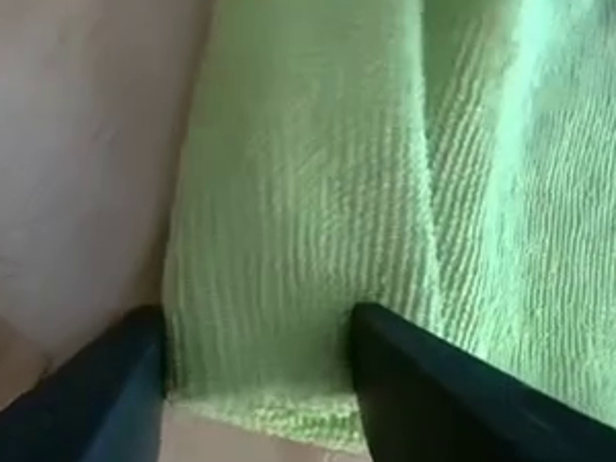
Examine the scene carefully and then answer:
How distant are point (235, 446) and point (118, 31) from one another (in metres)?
0.07

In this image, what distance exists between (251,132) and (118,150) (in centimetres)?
2.3

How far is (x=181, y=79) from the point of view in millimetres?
105

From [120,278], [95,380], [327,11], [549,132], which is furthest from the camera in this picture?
[549,132]

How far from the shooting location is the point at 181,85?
105 mm

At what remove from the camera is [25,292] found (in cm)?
8.8

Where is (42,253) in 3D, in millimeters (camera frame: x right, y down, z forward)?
(-38, 3, 90)

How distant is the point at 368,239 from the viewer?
11.8 cm

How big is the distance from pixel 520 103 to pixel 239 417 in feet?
0.30

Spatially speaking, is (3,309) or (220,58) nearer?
(3,309)

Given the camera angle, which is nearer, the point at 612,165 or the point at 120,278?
the point at 120,278

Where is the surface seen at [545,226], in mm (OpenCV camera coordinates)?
(50, -1, 155)

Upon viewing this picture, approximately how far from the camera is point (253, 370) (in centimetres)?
10.4

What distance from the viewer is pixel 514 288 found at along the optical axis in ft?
0.48

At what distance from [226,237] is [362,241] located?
0.03m

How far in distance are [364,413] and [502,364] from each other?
4.8 centimetres

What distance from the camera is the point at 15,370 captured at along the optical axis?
0.284 feet

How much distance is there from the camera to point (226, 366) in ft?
0.33

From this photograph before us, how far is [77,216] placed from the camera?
9.3 cm

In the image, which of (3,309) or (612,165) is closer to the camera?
(3,309)

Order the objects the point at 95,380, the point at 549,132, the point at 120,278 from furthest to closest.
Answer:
the point at 549,132
the point at 120,278
the point at 95,380

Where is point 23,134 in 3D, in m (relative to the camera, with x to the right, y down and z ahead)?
(-0.040, -0.014, 0.090)
